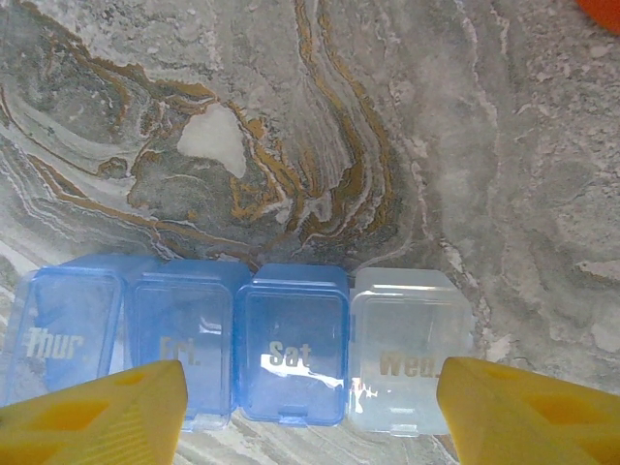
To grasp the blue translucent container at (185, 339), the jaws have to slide left.
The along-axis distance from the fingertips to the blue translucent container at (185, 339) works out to 7 millimetres.
